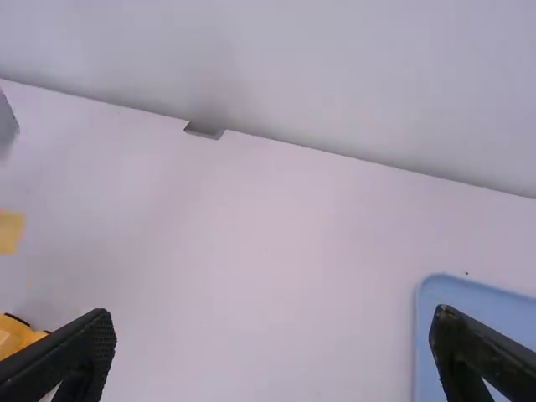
If I wanted my jaws lined up with the yellow block near (10, 236), how far would I slide sideways?
178 mm to the left

If the hand keeps moving straight where it points, how far until the fingertips are level with the yellow block near (10, 236)?
119 mm

